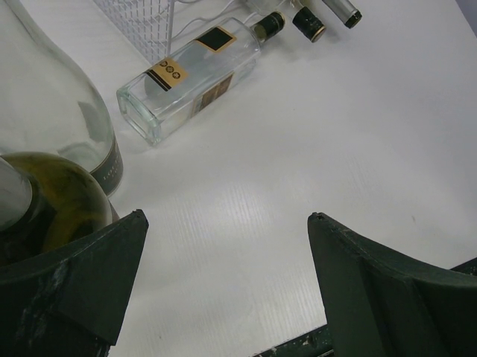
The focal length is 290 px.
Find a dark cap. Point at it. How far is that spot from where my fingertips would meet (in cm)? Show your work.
Where the fingertips would meet: pixel (227, 218), depth ~ 14.9 cm
Dark cap: pixel (307, 22), depth ~ 43.3 cm
Ahead = object depth - fingertip depth = 43.3 - 14.9 = 28.4 cm
Right of the fingertips ~ 10.7 cm
Down from the fingertips ~ -25.8 cm
Distance = sqrt(ahead**2 + right**2 + down**2) = sqrt(28.4**2 + 10.7**2 + (-25.8)**2) = 39.8 cm
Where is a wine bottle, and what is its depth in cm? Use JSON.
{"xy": [55, 114], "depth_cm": 17.9}
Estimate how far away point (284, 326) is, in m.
0.347
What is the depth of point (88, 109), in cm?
20.7
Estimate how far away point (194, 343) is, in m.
0.317
